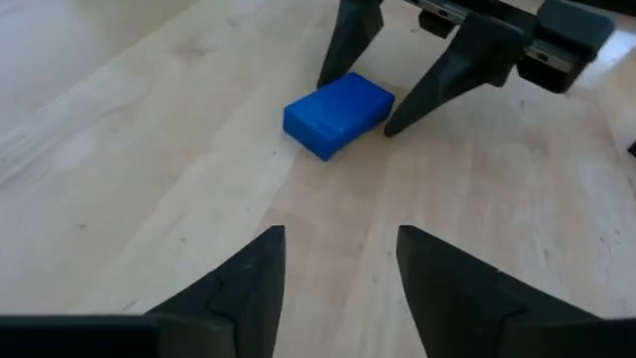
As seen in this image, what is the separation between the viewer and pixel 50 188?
16.0 centimetres

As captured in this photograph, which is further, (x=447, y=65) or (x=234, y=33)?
(x=234, y=33)

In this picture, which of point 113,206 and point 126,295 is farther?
point 113,206

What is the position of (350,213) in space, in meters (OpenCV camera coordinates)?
(0.015, 0.016, 0.176)

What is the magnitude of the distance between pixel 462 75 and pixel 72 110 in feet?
0.700

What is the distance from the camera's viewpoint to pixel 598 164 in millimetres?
230

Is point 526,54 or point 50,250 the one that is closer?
point 50,250

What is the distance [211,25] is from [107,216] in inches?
7.10

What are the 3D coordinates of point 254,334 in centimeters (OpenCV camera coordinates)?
(-1.2, 3.0, 7.1)

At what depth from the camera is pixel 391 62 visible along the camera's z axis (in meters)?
0.276

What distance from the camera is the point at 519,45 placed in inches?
7.17

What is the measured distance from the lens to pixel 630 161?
0.237 metres

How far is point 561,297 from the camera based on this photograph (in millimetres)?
163

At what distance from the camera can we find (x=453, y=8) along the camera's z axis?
0.685 feet

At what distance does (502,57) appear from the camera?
0.628ft

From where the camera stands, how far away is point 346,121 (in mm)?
198

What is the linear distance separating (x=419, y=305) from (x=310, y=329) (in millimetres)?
59

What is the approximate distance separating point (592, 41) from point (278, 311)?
18.0cm

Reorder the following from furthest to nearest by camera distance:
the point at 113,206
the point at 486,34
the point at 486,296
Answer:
the point at 486,34
the point at 113,206
the point at 486,296

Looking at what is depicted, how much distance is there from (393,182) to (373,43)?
0.485 ft

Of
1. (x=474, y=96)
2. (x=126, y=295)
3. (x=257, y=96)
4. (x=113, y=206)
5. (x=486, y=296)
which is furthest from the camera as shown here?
(x=474, y=96)

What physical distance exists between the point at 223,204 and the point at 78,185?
0.221ft

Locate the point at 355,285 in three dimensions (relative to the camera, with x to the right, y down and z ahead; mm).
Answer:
(15, 44, 152)
